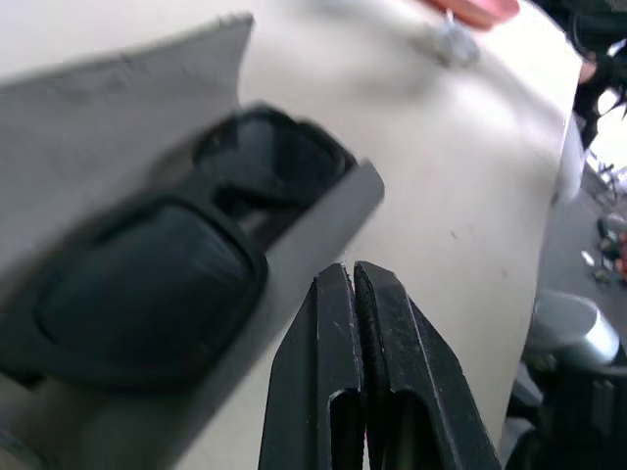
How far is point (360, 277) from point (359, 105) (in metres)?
0.20

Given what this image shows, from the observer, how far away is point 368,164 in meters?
0.18

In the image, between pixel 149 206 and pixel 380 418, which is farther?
pixel 149 206

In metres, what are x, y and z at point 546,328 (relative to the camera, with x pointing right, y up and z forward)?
(0.224, -0.089, 0.368)

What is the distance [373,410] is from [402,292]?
0.96 inches

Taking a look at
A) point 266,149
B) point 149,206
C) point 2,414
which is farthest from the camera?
point 266,149

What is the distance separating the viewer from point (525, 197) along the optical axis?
290mm

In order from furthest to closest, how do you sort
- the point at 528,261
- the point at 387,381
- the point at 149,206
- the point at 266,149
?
1. the point at 528,261
2. the point at 266,149
3. the point at 149,206
4. the point at 387,381

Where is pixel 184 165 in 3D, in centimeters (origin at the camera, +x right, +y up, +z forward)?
(-5.8, 3.2, 17.3)

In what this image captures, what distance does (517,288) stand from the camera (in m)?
0.23

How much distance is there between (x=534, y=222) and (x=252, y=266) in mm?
236

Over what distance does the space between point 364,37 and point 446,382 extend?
31.2 cm

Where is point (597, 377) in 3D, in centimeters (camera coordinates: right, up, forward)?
(24.3, -12.1, 32.5)

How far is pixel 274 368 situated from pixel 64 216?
0.387ft

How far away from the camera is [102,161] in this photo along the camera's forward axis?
154mm

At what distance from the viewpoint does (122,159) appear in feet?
0.52

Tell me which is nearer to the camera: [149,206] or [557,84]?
[149,206]

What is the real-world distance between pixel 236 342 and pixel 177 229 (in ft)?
0.13

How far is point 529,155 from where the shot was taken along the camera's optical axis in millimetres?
329

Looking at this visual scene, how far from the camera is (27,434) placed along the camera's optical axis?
9.2 cm

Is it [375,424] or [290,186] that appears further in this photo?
[290,186]

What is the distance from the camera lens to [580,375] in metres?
0.34

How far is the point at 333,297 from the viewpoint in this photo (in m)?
0.08
